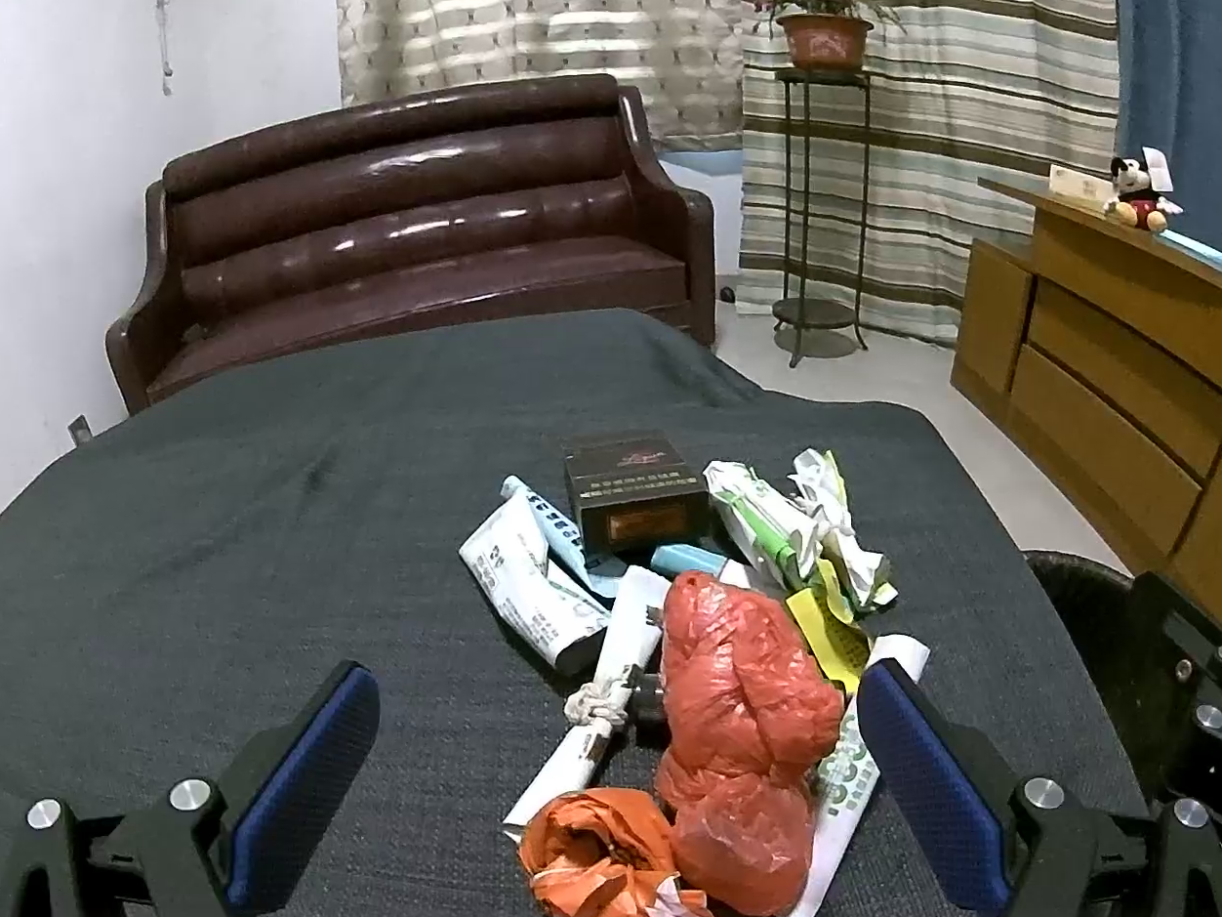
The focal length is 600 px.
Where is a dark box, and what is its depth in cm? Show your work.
Position in the image: (632, 490)
Edge pixels: (571, 501), (702, 479)
Size in pixels = √((702 - 571)² + (501 - 479)²) = 133 px
Real size ≈ 5.7 cm
Depth = focal length × real size / size in pixels = 600 × 5.7 / 133 = 25.7 cm
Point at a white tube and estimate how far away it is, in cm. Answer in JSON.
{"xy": [535, 596], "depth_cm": 21.9}
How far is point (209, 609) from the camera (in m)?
0.24
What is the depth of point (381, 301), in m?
1.56
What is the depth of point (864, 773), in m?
0.15
